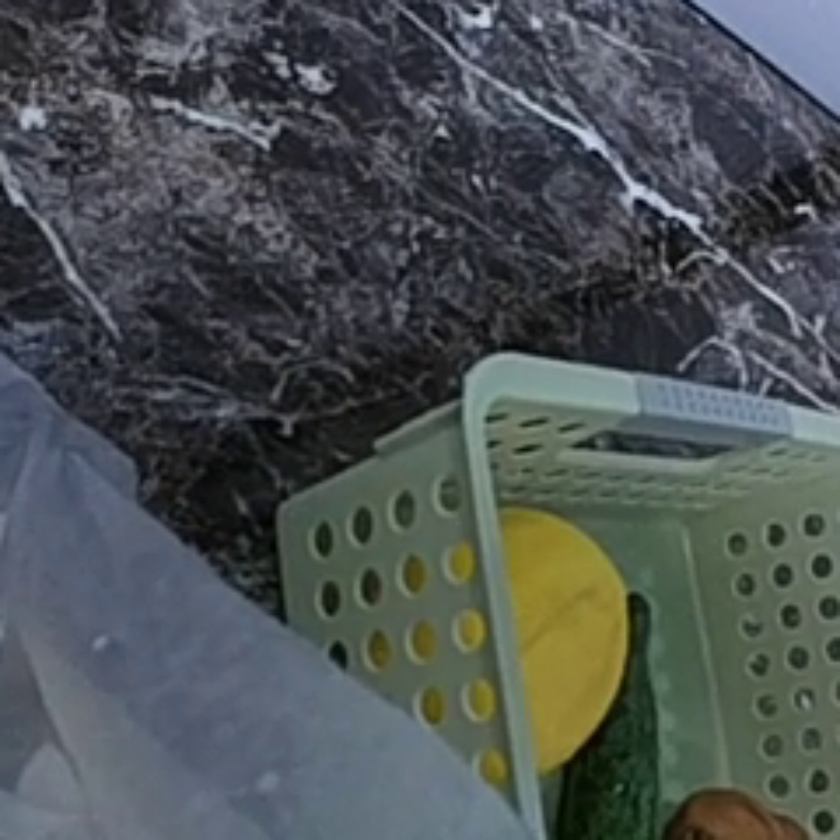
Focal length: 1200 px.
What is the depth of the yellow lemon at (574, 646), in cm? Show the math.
True size ≈ 5.6 cm
Opposite edges: (557, 520), (587, 738)
Size in the image = √((587 − 557)² + (738 − 520)²) = 220 px
Depth = focal length × true size / size in the image = 1200 × 5.6 / 220 = 30.5 cm
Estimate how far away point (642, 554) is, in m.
0.42
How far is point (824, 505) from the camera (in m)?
0.41
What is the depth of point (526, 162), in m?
0.44
